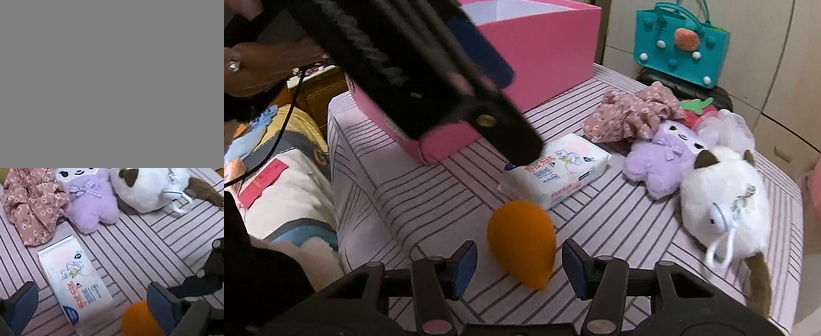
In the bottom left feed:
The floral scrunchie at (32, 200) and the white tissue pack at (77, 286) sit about 9 centimetres from each other.
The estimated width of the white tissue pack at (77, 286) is 4 centimetres.
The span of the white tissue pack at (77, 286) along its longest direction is 9 centimetres.
